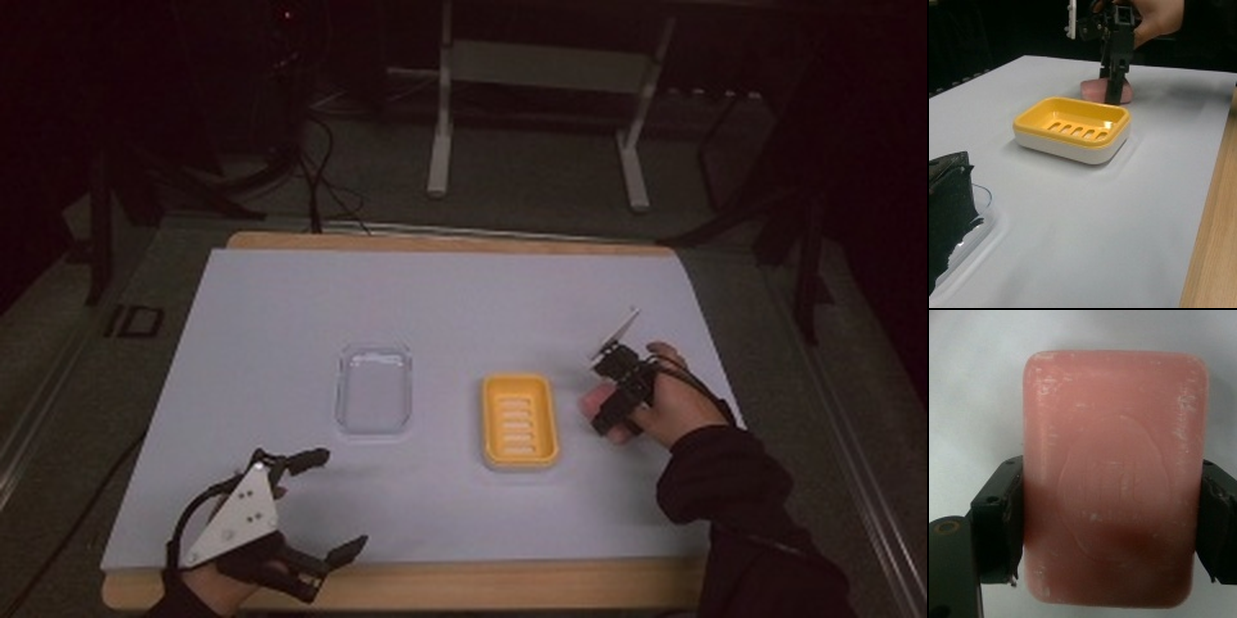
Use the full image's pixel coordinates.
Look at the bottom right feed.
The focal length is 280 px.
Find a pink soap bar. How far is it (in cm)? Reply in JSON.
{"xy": [1114, 477], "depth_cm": 7.0}
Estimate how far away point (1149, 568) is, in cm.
7.3
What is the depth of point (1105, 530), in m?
0.072
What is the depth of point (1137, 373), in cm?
6.7
